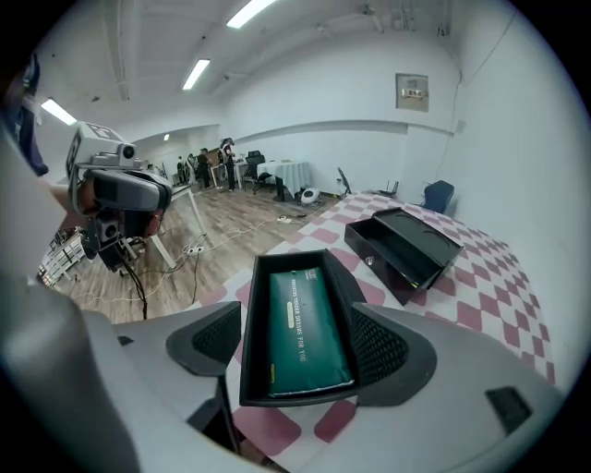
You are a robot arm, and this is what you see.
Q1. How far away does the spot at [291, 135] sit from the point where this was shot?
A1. 8.5 ft

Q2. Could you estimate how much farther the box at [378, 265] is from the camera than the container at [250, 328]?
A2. 0.5 ft

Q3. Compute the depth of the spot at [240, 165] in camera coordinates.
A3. 12.3 ft

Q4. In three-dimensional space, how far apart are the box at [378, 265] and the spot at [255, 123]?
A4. 13.3 ft

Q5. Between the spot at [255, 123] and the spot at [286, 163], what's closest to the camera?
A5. the spot at [286, 163]

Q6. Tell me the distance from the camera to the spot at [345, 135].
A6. 6.6 ft

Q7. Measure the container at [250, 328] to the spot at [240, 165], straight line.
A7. 14.7 ft

